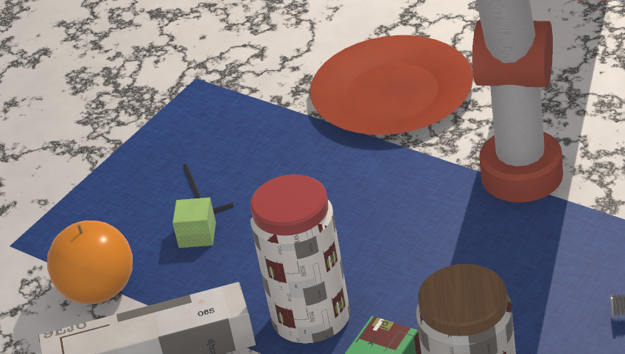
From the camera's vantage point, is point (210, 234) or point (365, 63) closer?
point (210, 234)

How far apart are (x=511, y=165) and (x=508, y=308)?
264 mm

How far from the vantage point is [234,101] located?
1.773 metres

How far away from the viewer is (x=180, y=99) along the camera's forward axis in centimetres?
179.0

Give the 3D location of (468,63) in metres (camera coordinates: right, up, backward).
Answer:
(0.163, 0.119, -1.744)

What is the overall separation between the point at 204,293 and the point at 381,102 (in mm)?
344

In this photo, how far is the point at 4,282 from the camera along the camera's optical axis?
63.06 inches

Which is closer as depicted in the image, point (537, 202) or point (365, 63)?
point (537, 202)

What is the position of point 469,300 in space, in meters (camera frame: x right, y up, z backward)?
(0.125, -0.098, -1.330)

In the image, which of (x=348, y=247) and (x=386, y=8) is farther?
(x=386, y=8)

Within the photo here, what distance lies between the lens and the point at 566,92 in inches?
67.22

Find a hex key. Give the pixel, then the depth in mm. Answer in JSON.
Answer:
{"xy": [197, 193], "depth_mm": 1658}

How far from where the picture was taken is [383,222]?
159.3 centimetres

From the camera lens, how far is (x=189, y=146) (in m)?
1.724

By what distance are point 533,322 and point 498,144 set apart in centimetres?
19.3

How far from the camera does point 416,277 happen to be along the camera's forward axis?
152.9 cm

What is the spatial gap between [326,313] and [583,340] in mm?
224

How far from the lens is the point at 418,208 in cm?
160.2
